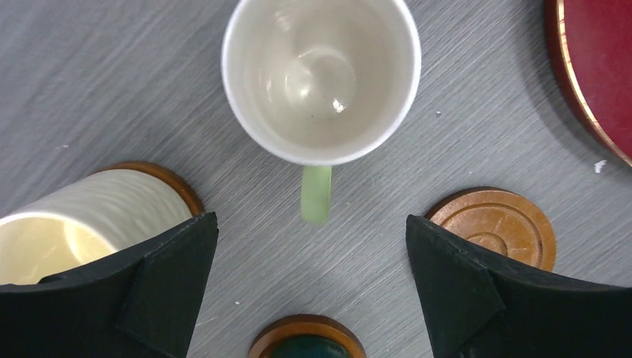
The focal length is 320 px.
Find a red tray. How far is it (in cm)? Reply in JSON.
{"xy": [589, 24], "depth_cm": 22.1}
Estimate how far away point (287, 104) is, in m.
0.227
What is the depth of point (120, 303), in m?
0.076
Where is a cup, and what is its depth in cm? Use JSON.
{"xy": [321, 56], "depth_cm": 22.3}
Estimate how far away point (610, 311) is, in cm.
4.7
